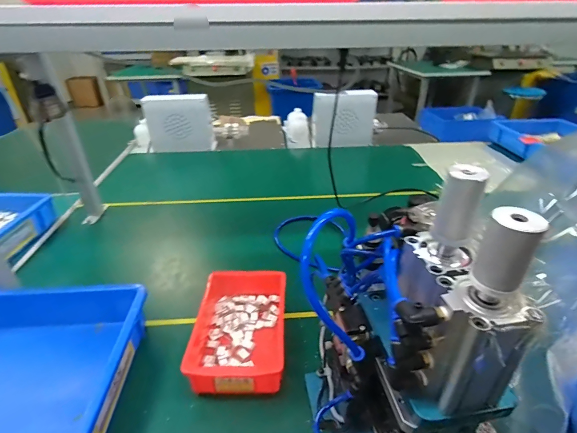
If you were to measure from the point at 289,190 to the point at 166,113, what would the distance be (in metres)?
0.514

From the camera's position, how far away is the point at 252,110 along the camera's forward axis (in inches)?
103.00

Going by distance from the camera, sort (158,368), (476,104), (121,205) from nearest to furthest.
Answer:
(158,368), (121,205), (476,104)

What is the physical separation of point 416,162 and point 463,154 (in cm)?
14.9

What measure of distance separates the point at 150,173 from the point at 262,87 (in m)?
1.636

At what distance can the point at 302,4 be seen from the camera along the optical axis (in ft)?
1.307

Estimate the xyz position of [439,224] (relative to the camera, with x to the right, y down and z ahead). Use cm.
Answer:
(12.0, 0.7, 26.3)

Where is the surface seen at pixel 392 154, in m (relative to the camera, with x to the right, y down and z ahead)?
(0.362, -0.216, 1.151)

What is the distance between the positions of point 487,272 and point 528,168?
88.7 centimetres

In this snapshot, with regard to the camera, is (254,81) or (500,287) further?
(254,81)

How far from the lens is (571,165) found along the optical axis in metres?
0.701

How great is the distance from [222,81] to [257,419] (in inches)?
95.33

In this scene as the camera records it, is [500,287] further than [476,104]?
No

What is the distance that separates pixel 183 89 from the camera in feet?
8.273

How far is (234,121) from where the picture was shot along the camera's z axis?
141.1cm

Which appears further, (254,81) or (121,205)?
(254,81)

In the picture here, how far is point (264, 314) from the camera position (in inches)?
21.94

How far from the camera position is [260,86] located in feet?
8.027

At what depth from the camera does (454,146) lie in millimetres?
1132

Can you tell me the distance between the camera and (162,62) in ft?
7.891

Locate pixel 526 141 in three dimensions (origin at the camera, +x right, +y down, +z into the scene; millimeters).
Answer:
(775, -244, 1077)

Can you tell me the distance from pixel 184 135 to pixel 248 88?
1454 millimetres

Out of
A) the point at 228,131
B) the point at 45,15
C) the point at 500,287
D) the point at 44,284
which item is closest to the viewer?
the point at 500,287
